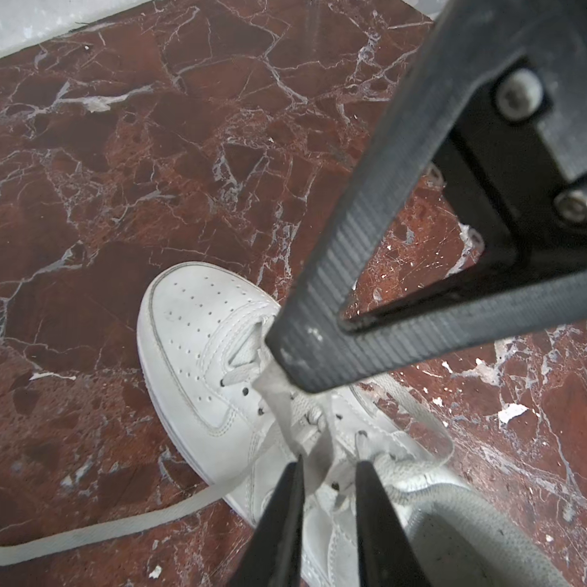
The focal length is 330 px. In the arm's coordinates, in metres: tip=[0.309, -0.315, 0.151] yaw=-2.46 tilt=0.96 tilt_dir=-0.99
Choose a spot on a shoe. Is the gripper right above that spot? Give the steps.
Shoe: at (235, 414)
Spot straight below the gripper: (309, 481)
Error right in the picture ≈ -0.036 m
Error up in the picture ≈ 0.028 m
Picture right, in the arm's axes = (cos(yaw), sin(yaw)) = (cos(-2.46), sin(-2.46)) = (-0.777, -0.630)
Picture up, in the arm's axes = (-sin(yaw), cos(yaw)) = (0.630, -0.777)
Move = error right * picture right + error up * picture up = -0.036 * (-0.777, -0.630) + 0.028 * (0.630, -0.777) = (0.046, 0.001) m
Target = tip + move = (0.309, -0.315) + (0.046, 0.001) = (0.355, -0.314) m
Distance to move = sqrt(0.046^2 + 0.001^2) = 0.046 m
Lined up (within 0.02 m)? 0.046 >= 0.02, so no
